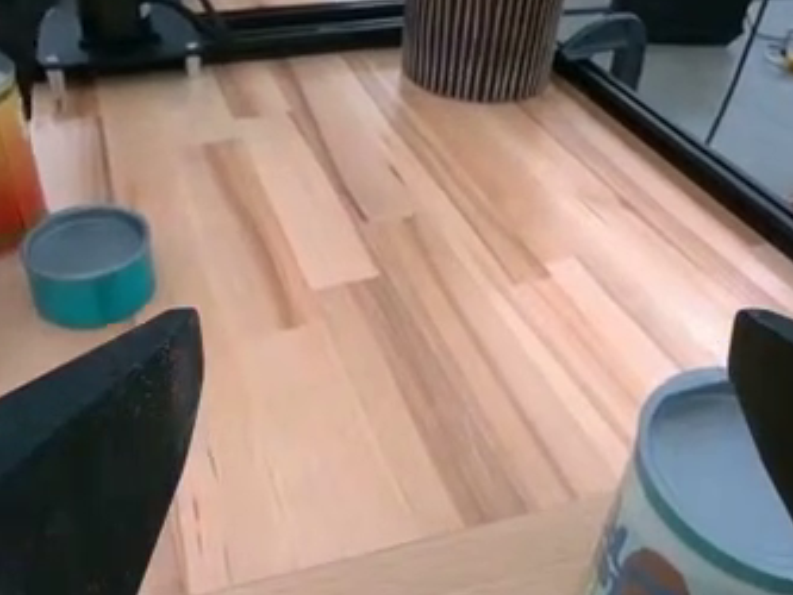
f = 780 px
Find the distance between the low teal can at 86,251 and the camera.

40.7 centimeters

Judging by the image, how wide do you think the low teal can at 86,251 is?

5.9 centimeters

